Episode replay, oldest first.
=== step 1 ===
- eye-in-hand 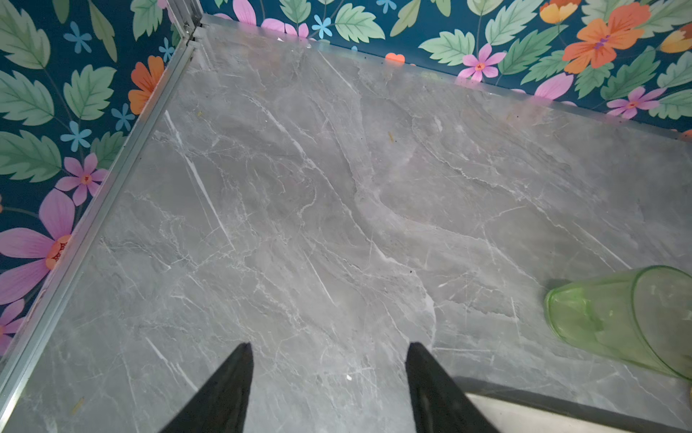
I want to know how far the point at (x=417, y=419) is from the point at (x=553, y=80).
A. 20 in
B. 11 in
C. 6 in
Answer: A.
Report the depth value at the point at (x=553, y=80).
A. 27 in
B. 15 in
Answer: B.
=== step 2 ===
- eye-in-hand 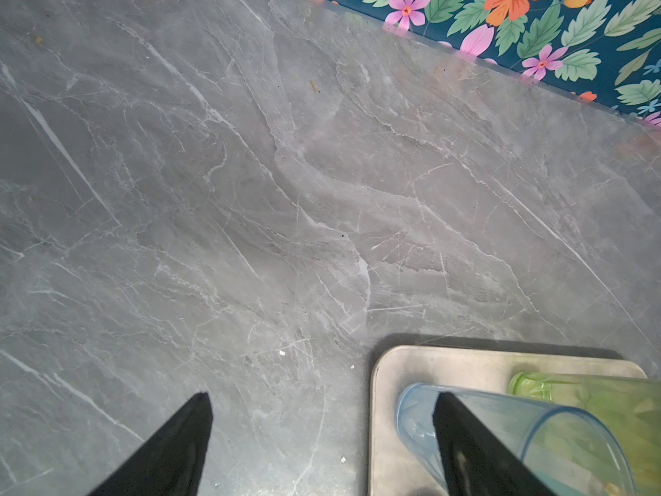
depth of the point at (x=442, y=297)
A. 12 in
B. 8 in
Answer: A.
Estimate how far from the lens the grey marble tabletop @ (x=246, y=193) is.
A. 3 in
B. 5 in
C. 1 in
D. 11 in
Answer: D.
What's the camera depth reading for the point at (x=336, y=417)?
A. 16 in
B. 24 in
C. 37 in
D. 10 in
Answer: D.
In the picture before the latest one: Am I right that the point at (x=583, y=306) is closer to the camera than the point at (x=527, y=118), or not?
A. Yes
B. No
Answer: A.
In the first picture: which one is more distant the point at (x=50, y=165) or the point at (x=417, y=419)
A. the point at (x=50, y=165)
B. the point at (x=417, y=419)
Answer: A.
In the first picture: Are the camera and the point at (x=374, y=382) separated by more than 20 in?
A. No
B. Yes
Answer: A.
